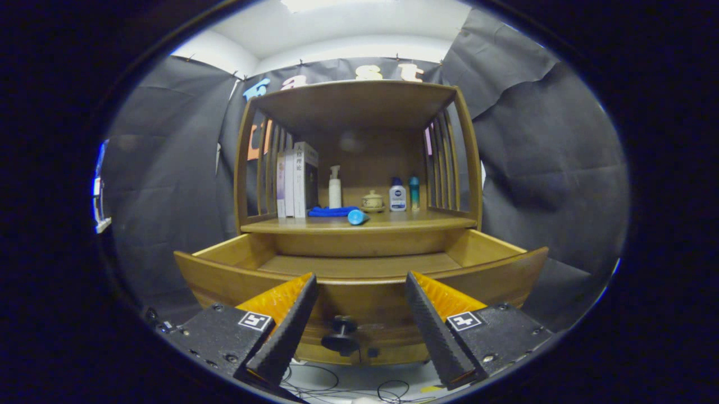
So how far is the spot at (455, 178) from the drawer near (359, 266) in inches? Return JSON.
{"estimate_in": 14.4}
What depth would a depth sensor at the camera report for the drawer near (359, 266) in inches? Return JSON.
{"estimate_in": 15.6}
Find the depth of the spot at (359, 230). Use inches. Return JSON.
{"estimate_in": 13.6}
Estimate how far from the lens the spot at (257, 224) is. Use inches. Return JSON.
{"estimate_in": 15.3}
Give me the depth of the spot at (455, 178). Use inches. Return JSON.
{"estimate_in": 17.9}
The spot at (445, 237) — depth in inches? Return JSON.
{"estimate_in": 17.0}
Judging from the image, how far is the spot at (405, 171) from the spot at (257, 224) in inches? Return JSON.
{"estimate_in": 21.3}
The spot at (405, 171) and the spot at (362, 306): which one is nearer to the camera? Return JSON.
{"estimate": "spot at (362, 306)"}
